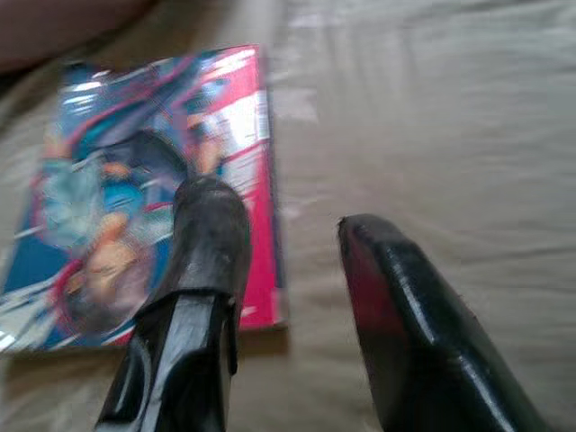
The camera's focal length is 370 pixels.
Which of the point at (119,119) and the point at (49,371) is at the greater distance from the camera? the point at (119,119)
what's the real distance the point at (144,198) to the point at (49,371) 101mm
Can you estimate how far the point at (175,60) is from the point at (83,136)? 90mm
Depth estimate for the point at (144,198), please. 216mm
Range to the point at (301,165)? 224mm
